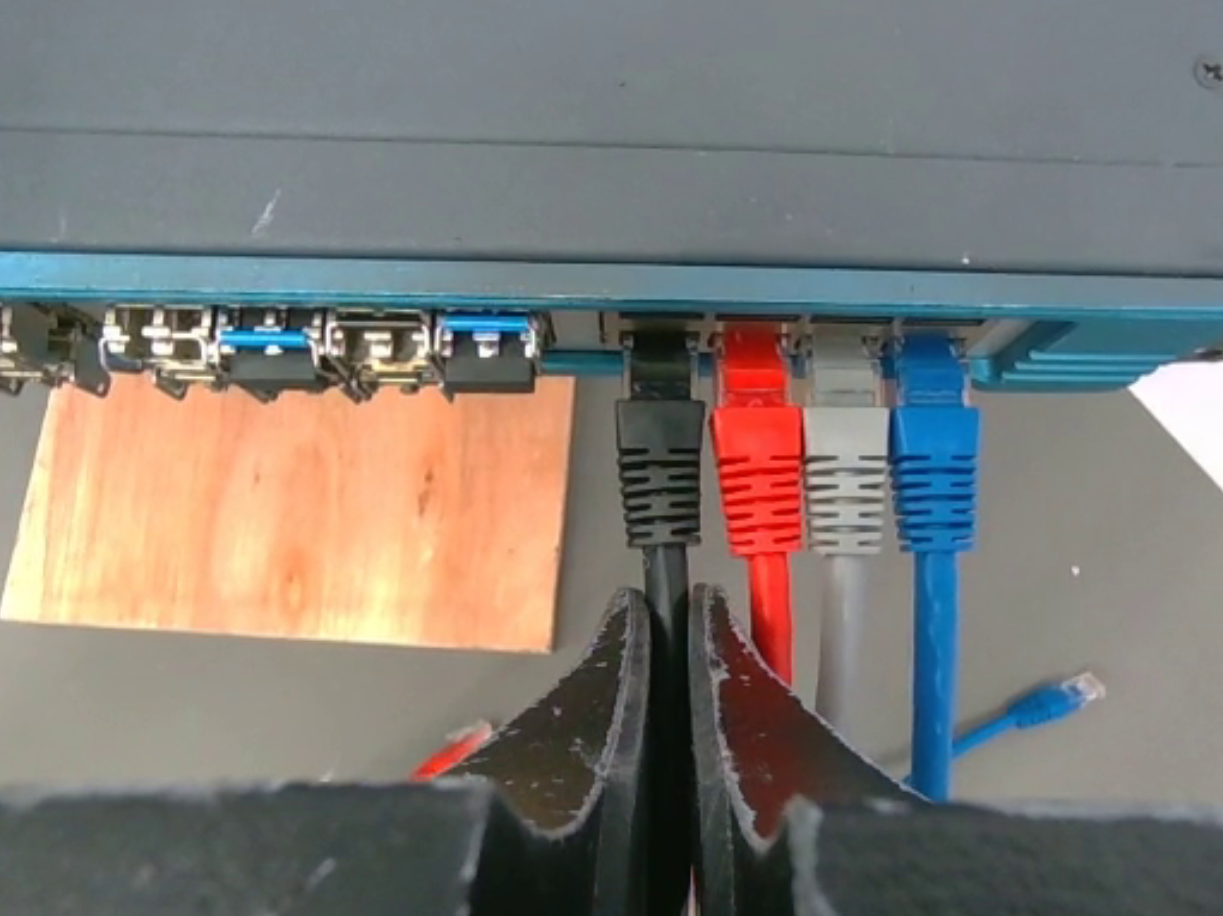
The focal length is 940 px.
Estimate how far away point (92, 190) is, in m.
0.118
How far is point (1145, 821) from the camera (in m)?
0.037
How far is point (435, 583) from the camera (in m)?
0.398
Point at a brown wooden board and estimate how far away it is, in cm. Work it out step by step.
Location: (394, 516)
Endpoints: (29, 488), (563, 516)
Size in pixels = sqrt((563 - 29)**2 + (516 - 488)**2) = 535 px
Real size ~ 22.3 cm
Distance = focal length * real size / size in pixels = 940 * 22.3 / 535 = 39.2 cm
